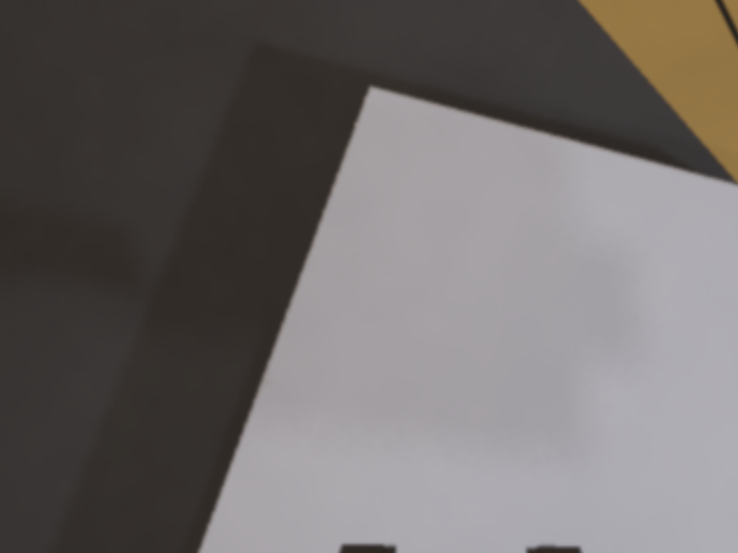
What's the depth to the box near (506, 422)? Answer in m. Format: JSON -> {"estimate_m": 0.186}
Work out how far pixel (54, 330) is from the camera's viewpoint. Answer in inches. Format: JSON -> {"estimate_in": 10.5}
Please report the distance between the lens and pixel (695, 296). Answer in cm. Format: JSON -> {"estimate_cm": 17.6}
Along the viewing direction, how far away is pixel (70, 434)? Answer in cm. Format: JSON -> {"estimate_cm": 26.0}
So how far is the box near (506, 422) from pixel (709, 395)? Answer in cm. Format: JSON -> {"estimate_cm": 5.1}
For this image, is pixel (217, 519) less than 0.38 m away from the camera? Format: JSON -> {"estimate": true}
